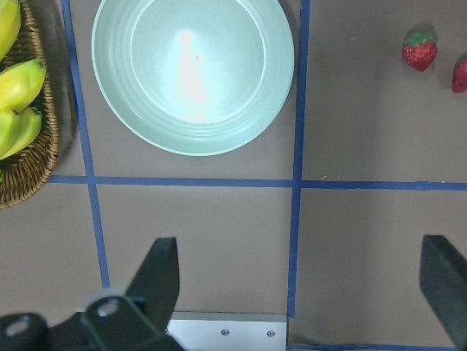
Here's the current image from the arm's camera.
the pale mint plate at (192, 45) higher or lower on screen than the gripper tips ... higher
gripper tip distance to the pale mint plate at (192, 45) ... 30 centimeters
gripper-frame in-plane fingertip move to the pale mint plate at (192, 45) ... left: 10 centimeters and up: 9 centimeters
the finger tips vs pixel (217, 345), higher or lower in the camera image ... higher
